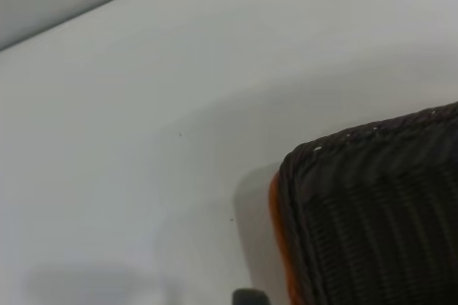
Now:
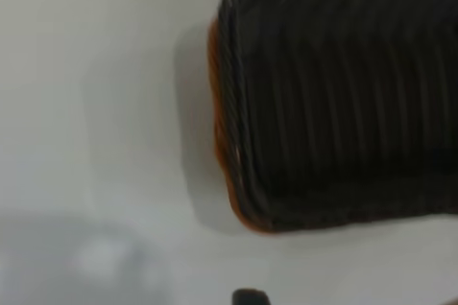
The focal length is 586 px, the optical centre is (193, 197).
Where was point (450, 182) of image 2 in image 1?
out of view
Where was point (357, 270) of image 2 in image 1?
out of view
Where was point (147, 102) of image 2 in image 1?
[213, 252]
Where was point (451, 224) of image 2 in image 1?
out of view
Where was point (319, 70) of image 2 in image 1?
[378, 206]
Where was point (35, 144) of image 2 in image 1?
out of view
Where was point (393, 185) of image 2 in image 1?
out of view
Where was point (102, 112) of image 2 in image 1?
[171, 269]
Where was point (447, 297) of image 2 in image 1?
out of view
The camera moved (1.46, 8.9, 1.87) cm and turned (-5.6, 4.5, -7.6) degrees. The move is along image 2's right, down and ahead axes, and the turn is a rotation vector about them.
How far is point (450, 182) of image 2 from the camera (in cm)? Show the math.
Match in image 1: out of view, so can't triangulate
Depth by eye ~ 51.1 cm
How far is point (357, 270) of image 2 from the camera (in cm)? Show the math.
Match in image 1: out of view, so can't triangulate
Depth by eye ~ 59.6 cm
